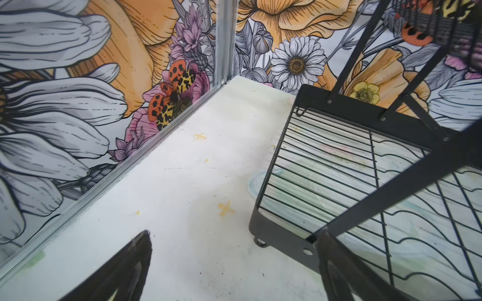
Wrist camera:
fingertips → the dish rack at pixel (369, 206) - 7.7 centimeters
